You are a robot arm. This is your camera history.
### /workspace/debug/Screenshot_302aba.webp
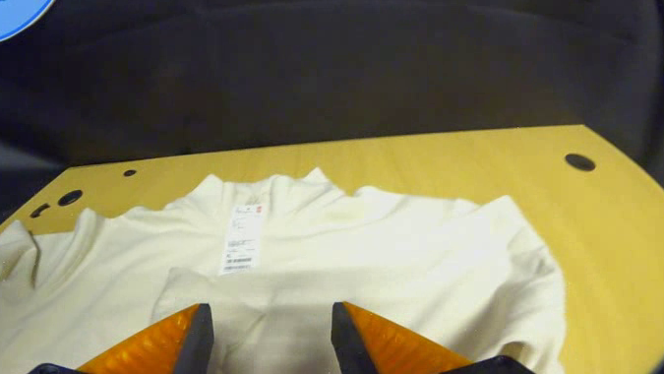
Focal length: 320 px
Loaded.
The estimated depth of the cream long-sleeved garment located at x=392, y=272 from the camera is 245 millimetres.
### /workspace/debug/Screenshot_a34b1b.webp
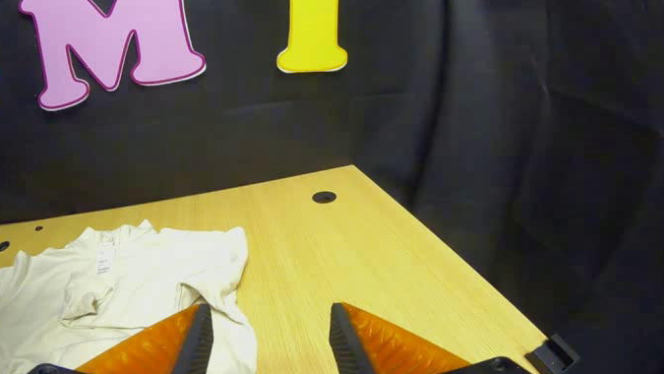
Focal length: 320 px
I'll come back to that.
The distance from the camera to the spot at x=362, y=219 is 626 millimetres.
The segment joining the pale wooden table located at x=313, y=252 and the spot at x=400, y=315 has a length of 197 millimetres.
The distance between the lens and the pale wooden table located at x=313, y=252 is 528 millimetres.
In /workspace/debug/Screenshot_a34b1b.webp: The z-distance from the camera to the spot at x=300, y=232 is 584 millimetres.
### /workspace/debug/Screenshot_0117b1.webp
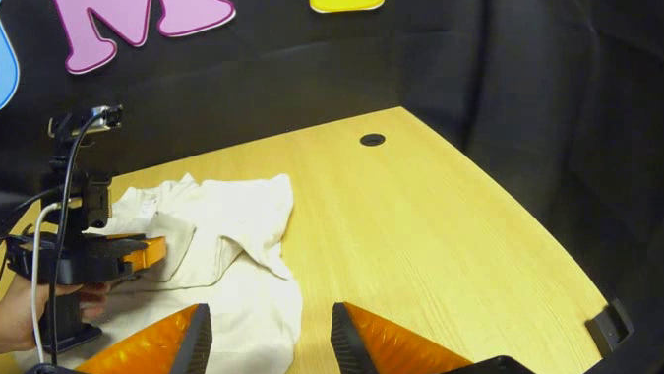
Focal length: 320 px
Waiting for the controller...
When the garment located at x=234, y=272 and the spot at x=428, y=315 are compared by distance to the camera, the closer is the spot at x=428, y=315.
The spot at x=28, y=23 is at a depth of 306 millimetres.
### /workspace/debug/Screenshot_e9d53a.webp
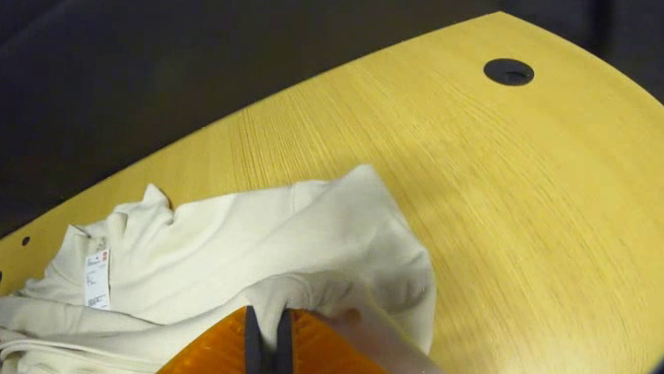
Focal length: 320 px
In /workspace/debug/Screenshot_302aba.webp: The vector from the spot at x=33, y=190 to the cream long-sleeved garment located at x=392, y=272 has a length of 811 millimetres.
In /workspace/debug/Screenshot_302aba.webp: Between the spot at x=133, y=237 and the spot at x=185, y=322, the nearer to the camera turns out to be the spot at x=185, y=322.
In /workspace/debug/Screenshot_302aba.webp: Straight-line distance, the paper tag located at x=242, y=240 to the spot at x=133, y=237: 132 millimetres.
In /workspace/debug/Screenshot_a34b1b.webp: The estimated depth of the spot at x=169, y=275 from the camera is 431 millimetres.
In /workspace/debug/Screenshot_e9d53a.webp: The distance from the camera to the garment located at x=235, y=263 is 219 millimetres.
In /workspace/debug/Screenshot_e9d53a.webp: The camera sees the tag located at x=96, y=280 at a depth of 241 millimetres.
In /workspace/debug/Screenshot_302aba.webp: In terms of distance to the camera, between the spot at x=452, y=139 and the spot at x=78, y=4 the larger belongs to the spot at x=452, y=139.
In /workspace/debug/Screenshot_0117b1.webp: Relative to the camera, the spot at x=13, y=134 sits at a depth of 450 millimetres.
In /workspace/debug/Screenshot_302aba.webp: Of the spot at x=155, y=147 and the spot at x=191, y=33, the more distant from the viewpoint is the spot at x=155, y=147.
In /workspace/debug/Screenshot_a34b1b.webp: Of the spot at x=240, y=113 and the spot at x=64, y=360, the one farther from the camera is the spot at x=240, y=113.
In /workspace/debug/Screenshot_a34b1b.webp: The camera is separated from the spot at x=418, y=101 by 796 millimetres.
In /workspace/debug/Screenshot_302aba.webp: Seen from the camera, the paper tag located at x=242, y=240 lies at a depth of 299 millimetres.
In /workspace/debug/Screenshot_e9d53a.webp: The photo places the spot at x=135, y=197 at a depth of 319 millimetres.
